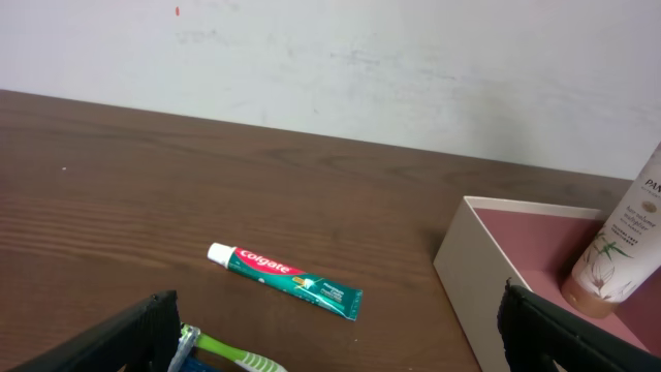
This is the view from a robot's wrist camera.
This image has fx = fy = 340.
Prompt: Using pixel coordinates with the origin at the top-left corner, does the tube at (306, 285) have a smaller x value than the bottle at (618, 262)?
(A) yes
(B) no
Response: A

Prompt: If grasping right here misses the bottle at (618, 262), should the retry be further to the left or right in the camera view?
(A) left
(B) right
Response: B

